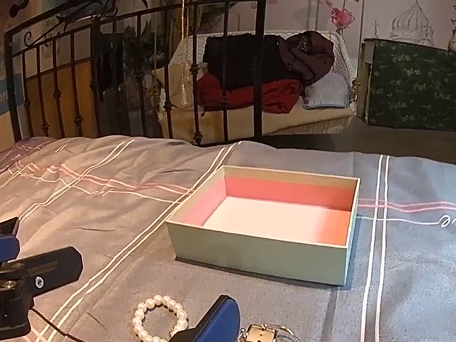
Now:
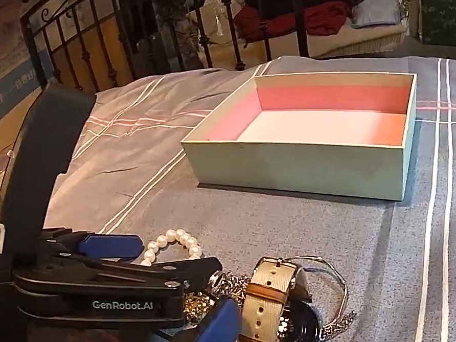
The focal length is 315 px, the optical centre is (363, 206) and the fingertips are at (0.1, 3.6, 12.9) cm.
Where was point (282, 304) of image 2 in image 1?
out of view
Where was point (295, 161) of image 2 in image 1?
[260, 250]
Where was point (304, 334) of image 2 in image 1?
out of view
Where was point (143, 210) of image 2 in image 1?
[126, 273]
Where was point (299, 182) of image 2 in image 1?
[263, 267]
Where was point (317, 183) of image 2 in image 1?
[278, 268]
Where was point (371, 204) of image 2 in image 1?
[320, 287]
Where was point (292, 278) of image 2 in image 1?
[273, 338]
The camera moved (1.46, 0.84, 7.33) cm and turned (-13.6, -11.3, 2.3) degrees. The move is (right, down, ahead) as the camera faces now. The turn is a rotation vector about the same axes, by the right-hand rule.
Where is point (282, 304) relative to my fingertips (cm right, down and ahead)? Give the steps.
In image 1: out of view, so can't triangulate
Depth ≈ 12.1 cm
Right of the camera ≈ -3.3 cm
Down from the camera ≈ 4.0 cm
Offset = (right, down, depth) - fingertips = (-3.3, 4.0, 12.1) - (0.1, 3.6, 12.9) = (-3.4, 0.4, -0.8) cm
Between the fingers? maybe
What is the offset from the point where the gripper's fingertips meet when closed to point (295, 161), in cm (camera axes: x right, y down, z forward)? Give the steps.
In image 1: (260, 250)
Lens distortion: too large to triangulate
Depth ≈ 23.7 cm
Right of the camera = (x - centre x) * depth / focal length = (295 - 363) * 23.7 / 315 = -5.1 cm
Down from the camera = (y - centre y) * depth / focal length = (161 - 206) * 23.7 / 315 = -3.4 cm
Offset = (right, down, depth) - fingertips = (-5.1, -3.4, 23.7) - (0.1, 3.6, 12.9) = (-5.2, -7.0, 10.8) cm
Between the fingers? no
